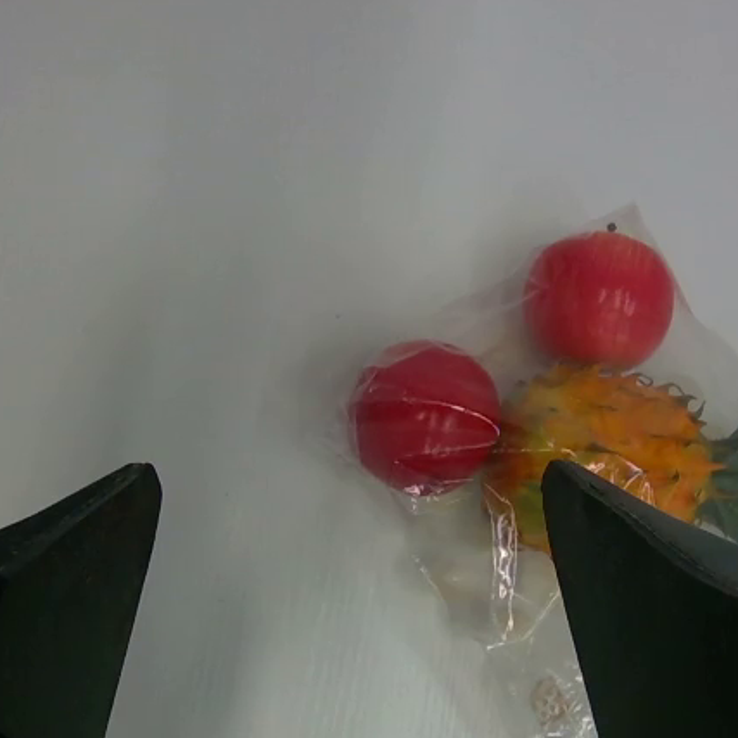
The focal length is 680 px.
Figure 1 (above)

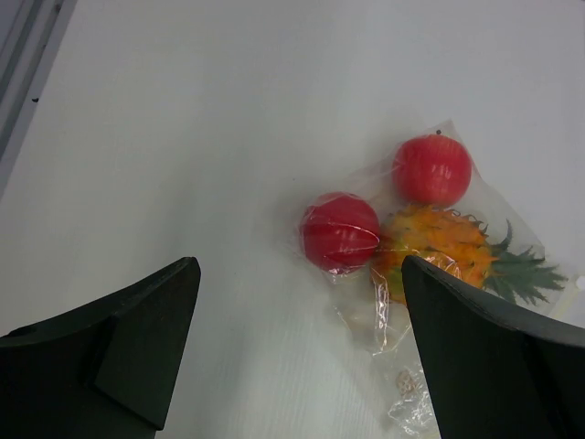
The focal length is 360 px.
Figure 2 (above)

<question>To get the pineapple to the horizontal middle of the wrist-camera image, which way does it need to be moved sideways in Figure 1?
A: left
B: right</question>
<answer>A</answer>
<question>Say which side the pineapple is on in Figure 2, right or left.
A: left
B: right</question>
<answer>B</answer>
